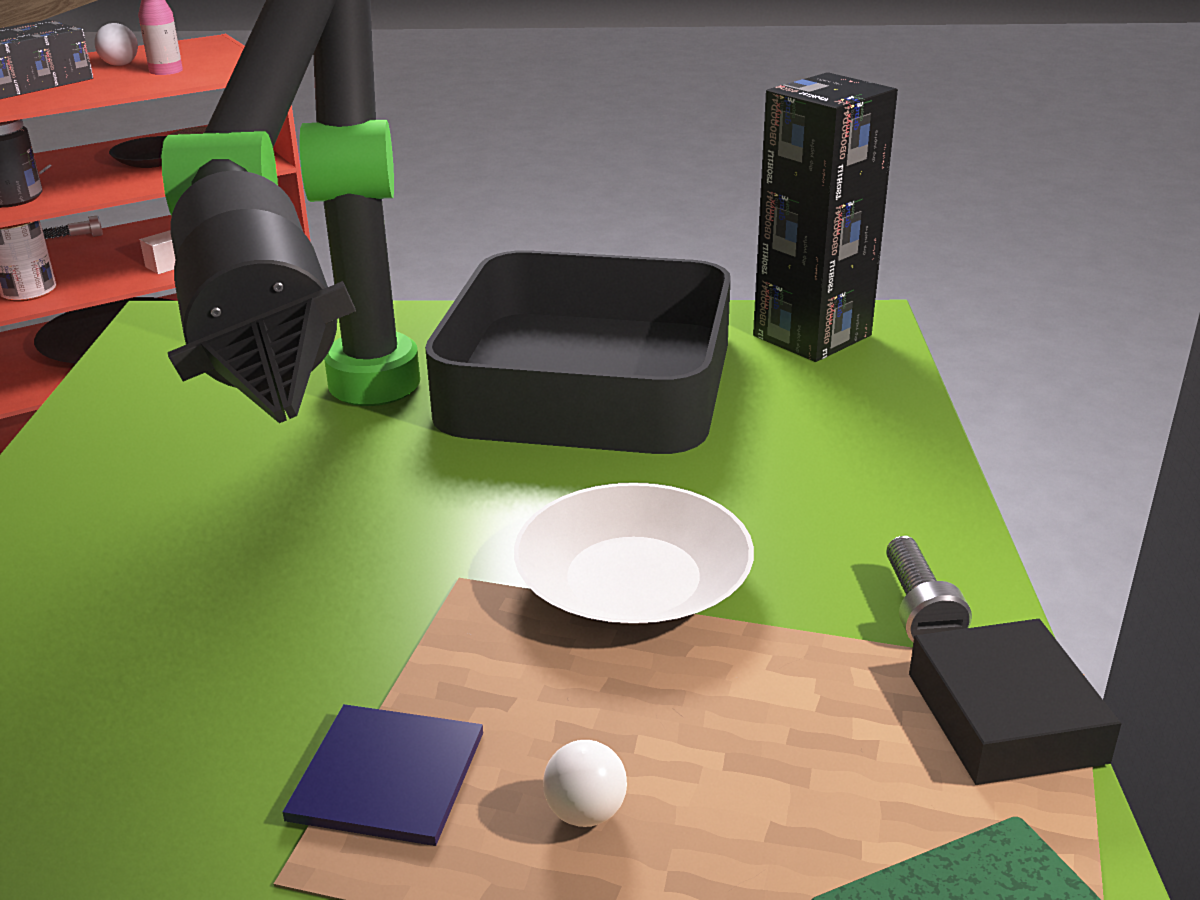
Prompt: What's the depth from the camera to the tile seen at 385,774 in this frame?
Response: 64.0 cm.

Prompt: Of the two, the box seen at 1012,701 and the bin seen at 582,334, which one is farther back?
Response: The bin.

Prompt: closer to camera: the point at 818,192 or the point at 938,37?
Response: The point at 818,192.

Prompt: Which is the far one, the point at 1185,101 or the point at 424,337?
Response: The point at 1185,101.

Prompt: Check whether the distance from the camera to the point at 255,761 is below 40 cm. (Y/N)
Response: N.

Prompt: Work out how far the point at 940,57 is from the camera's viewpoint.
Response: 438.8 cm.

